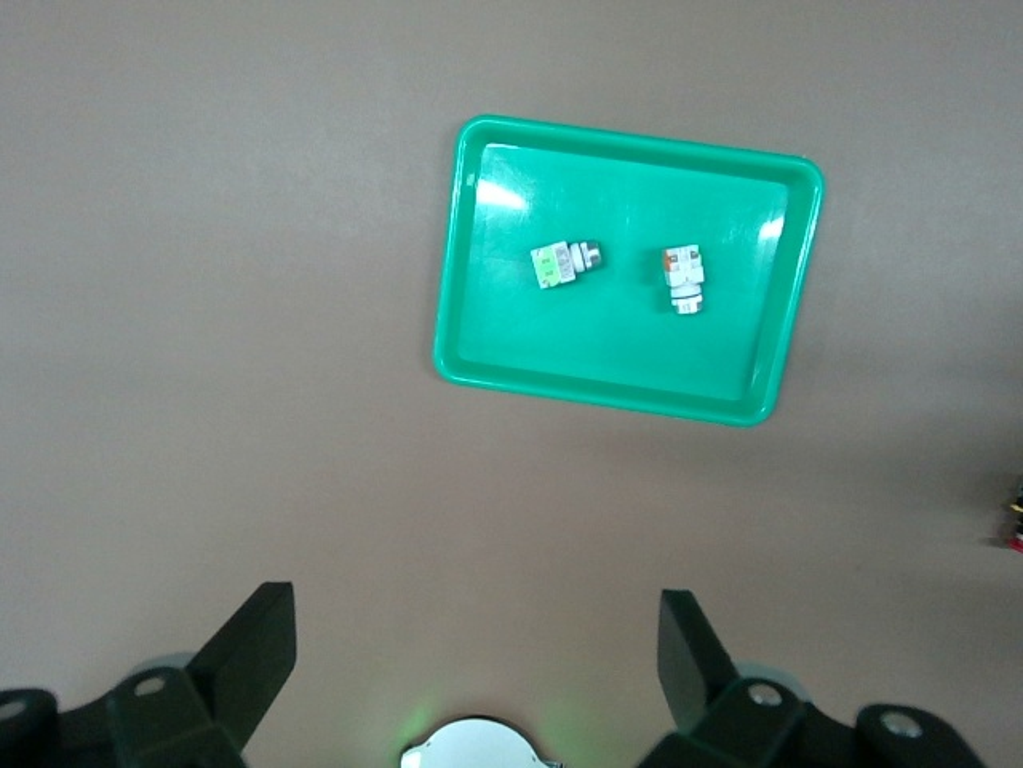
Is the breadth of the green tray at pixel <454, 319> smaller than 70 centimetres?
yes
